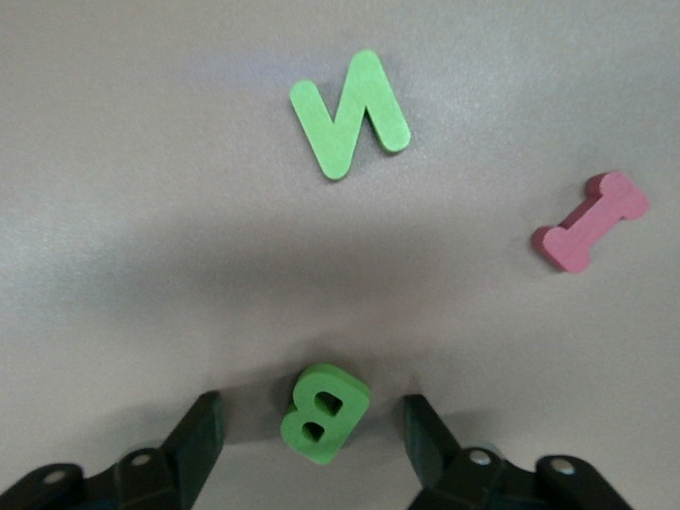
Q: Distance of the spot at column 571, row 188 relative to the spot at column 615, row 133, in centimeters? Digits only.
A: 2.1
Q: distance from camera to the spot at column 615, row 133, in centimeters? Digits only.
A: 12.9
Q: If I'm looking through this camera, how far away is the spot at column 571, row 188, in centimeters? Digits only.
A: 13.2
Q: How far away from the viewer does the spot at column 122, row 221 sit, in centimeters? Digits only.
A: 14.0
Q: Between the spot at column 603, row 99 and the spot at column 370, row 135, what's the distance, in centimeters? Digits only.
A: 7.4
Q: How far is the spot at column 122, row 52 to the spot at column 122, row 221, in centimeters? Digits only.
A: 5.5
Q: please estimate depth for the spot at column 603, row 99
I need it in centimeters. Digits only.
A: 12.8
